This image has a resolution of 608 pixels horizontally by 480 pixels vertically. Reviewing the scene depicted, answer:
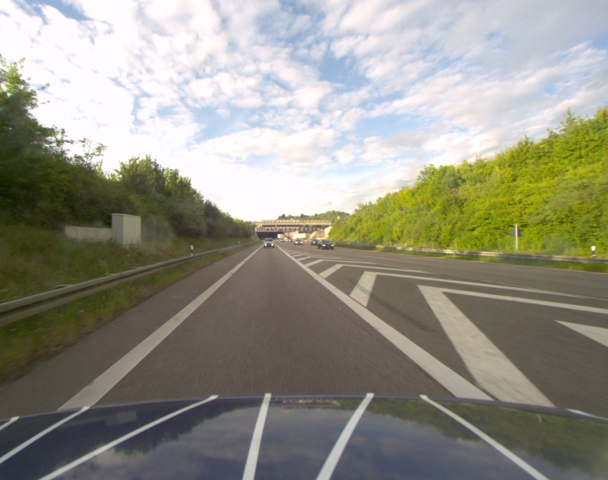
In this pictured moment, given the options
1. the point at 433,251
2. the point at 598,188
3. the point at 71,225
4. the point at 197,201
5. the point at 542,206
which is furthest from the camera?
the point at 197,201

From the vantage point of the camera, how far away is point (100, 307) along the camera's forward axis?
6.36m

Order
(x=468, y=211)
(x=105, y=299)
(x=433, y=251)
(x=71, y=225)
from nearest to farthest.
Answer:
(x=105, y=299) → (x=71, y=225) → (x=433, y=251) → (x=468, y=211)

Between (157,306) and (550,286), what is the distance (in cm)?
1270

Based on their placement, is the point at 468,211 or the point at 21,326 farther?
the point at 468,211

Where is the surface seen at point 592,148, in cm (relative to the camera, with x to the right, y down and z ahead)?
(2823, -905, 3405)

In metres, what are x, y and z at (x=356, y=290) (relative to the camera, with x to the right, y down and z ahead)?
(1.56, 1.60, 9.91)

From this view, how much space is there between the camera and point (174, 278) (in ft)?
40.9

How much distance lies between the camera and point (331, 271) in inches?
603

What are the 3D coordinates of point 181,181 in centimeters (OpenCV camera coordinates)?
(-1759, -830, 4099)

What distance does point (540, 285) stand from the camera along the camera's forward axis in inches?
447

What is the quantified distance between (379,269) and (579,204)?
1889 centimetres

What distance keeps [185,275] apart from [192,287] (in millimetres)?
2930

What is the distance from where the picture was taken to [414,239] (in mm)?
43897

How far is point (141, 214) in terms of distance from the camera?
67.6 feet

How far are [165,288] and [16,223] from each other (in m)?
7.74

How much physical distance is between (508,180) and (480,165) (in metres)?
8.02

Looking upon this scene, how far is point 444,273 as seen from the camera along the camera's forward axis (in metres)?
14.6

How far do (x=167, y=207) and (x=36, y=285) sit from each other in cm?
2510

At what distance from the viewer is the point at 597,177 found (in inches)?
1186

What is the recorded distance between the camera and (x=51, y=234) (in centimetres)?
1136

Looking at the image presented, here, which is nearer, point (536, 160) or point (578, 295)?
point (578, 295)

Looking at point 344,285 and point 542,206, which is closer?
point 344,285
